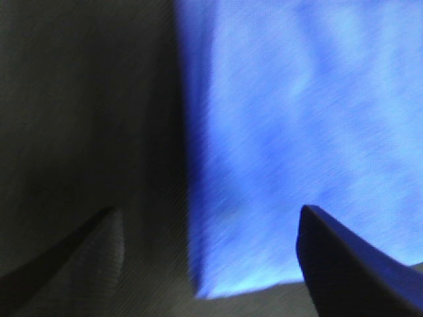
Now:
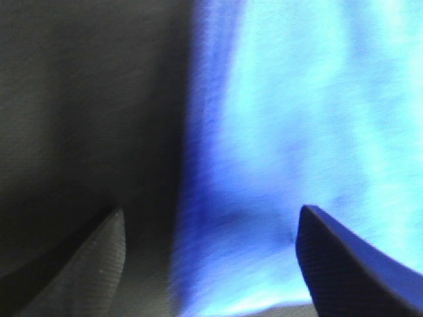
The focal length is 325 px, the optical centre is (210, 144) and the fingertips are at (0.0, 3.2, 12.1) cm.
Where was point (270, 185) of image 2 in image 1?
[263, 181]
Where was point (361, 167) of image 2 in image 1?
[342, 165]
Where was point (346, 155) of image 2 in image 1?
[327, 155]
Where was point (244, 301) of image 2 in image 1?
[249, 280]
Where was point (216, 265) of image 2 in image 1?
[223, 251]
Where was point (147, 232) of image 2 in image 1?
[164, 224]
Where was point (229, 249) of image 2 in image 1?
[232, 236]
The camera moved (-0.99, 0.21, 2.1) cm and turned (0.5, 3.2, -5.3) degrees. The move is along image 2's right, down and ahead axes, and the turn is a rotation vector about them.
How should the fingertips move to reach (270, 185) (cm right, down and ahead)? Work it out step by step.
Same point in image 1: (263, 181)
Lens distortion: small
With the camera's turn undone = (263, 181) rotated by (-0.5, -3.2, 5.3) degrees = (241, 187)
Parallax in x = 241 - 270 = -29 px
Pixels from centre = 241 - 210 = 31 px
Depth = (focal length · move right - pixels from centre · move ahead) / parallax = (325 · (-0.99) - 31 · 2.1) / (-29) = (-321.75 - 65.1) / (-29) = -386.85 / (-29) = 13.3 cm
Right of the camera = (x - centre x) · depth / focal length = (270 - 210) · 13.3 / 325 = 2.5 cm
Down from the camera = (y - centre y) · depth / focal length = (185 - 144) · 13.3 / 325 = 1.7 cm
Offset = (right, down, depth) - fingertips = (2.5, 1.7, 13.3) - (0.0, 3.2, 12.1) = (2.5, -1.5, 1.2) cm
Between the fingers? no
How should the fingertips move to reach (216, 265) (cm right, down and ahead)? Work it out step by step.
Same point in image 1: (223, 251)
Lens distortion: small
With the camera's turn undone = (223, 251) rotated by (-0.5, -3.2, 5.3) degrees = (195, 254)
Parallax in x = 195 - 216 = -21 px
Pixels from centre = 195 - 210 = -15 px
Depth = (focal length · move right - pixels from centre · move ahead) / parallax = (325 · (-0.99) - (-15) · 2.1) / (-21) = (-321.75 - (-31.5)) / (-21) = -290.25 / (-21) = 13.8 cm
Right of the camera = (x - centre x) · depth / focal length = (216 - 210) · 13.8 / 325 = 0.3 cm
Down from the camera = (y - centre y) · depth / focal length = (265 - 144) · 13.8 / 325 = 5.1 cm
Offset = (right, down, depth) - fingertips = (0.3, 5.1, 13.8) - (0.0, 3.2, 12.1) = (0.3, 1.9, 1.7) cm
Between the fingers? no
